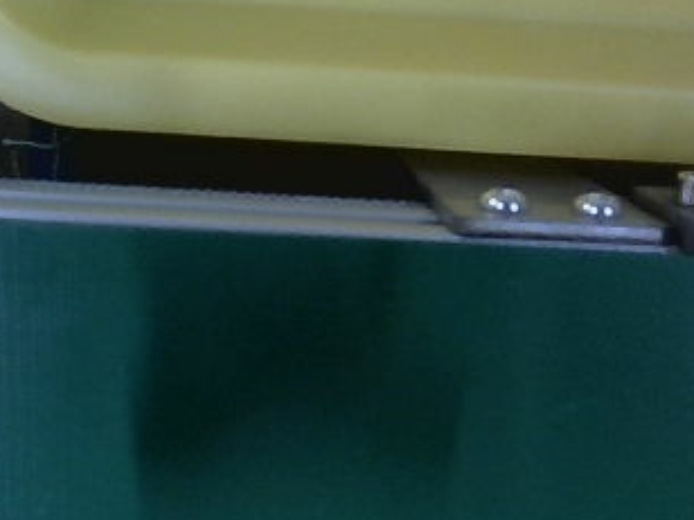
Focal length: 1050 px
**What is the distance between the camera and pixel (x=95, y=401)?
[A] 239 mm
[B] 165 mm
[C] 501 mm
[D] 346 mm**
[B] 165 mm

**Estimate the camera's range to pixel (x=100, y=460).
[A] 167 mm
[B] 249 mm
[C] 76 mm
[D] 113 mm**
[A] 167 mm

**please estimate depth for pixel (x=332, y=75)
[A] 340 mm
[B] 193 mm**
[B] 193 mm

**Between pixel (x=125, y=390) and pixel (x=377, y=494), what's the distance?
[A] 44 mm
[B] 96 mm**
[A] 44 mm

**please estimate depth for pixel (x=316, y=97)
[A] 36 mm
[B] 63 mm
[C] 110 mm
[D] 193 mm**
[D] 193 mm

